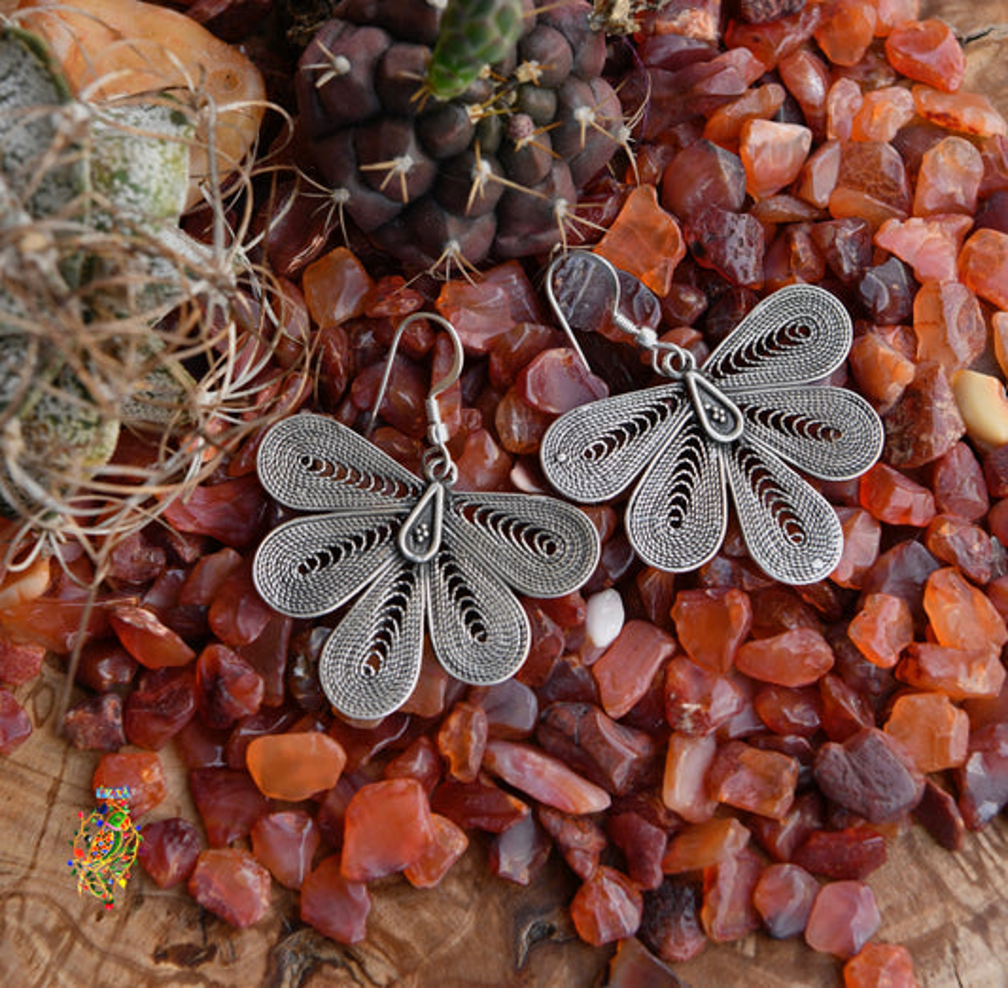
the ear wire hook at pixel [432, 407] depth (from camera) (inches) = 7.2
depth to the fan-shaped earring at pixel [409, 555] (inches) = 7.1
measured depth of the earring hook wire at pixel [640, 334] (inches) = 7.4
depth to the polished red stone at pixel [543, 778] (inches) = 6.9
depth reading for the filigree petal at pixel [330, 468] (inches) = 7.2
